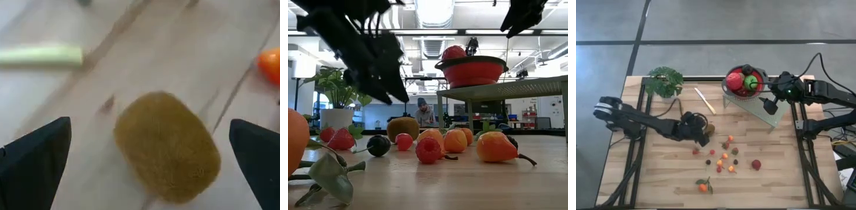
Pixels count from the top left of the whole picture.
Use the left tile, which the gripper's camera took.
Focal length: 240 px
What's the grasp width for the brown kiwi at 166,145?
5.1 centimeters.

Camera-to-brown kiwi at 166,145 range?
13.8 centimeters.

